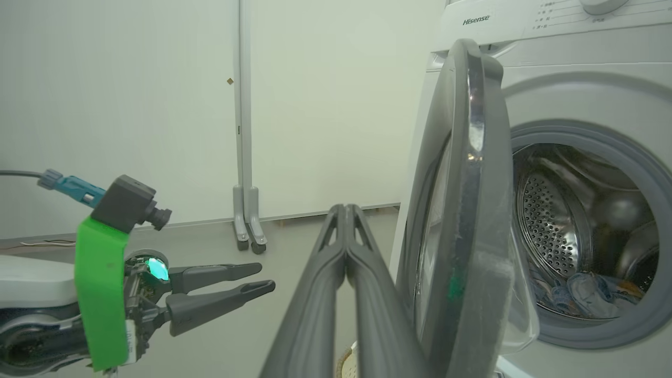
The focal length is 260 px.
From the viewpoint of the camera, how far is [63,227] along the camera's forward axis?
968mm

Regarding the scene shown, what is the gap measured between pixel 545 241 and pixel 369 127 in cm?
80.1

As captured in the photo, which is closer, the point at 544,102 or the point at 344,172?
the point at 544,102

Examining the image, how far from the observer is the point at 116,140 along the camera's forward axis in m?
0.935

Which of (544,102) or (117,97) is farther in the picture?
(117,97)

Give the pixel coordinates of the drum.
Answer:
(546,230)

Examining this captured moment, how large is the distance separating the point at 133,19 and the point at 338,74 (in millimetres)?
722

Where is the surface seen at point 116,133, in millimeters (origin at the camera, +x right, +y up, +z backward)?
(-797, 198, -926)

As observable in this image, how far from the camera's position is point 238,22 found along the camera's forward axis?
3.003ft

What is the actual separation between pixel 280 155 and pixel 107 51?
675 mm

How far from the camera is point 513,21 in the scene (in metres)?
0.355

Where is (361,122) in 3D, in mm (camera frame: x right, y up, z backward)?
(120, 287, -1153)

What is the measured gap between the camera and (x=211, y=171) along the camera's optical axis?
1076 millimetres

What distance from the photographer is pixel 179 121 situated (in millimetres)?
976

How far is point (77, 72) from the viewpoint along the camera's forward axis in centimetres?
82.7

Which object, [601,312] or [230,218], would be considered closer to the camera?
[601,312]

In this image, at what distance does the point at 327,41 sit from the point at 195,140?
2.087 feet

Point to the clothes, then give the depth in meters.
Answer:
[582,293], 0.422 meters

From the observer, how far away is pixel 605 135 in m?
0.285
